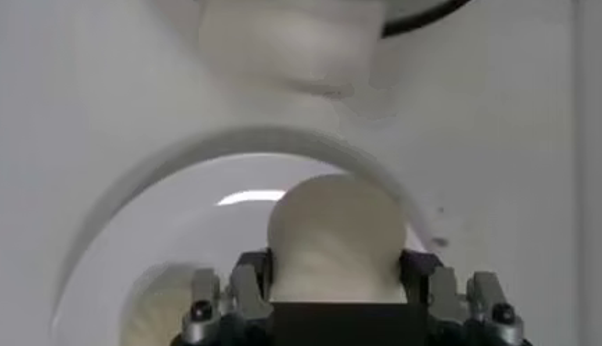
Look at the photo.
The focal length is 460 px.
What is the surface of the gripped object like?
It looks mostly smooth, with faint creases near the bottom.
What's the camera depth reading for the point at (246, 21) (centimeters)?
approx. 19.8 centimetres
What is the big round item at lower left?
It is a white plate.
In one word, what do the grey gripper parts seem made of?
Metal
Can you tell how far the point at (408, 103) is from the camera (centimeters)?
approx. 42.0 centimetres
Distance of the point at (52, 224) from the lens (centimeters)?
approx. 36.5 centimetres
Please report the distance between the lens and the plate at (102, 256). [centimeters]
approx. 35.0 centimetres
